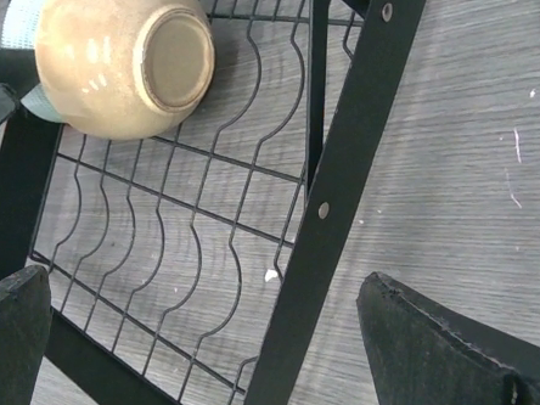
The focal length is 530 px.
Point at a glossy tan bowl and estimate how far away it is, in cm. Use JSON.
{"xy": [124, 38], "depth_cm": 27.8}
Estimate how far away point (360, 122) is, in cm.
25.5
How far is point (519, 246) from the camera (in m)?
0.242
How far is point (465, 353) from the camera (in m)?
0.088
